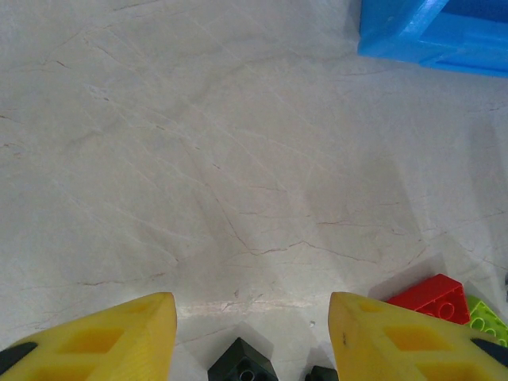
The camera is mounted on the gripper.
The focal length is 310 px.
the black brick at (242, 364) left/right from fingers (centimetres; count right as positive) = -0.5
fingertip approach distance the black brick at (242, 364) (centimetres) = 5.5
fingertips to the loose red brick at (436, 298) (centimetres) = 17.6
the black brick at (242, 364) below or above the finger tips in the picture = below
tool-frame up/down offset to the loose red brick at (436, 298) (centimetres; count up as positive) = -8.5
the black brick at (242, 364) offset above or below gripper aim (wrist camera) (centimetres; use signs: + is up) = -10.5
